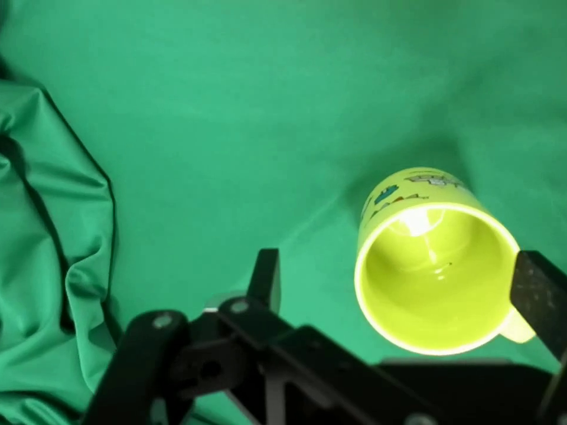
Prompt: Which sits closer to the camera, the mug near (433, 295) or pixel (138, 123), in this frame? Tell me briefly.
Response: The nearer one is the mug near (433, 295).

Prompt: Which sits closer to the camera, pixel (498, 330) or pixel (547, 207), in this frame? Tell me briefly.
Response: The nearer one is pixel (498, 330).

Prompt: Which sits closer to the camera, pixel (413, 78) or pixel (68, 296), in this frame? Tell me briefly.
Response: The nearer one is pixel (413, 78).

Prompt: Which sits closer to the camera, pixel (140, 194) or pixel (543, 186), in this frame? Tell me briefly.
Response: The nearer one is pixel (543, 186).

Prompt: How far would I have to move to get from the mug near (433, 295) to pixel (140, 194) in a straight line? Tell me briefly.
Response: My estimate is 22.7 centimetres.

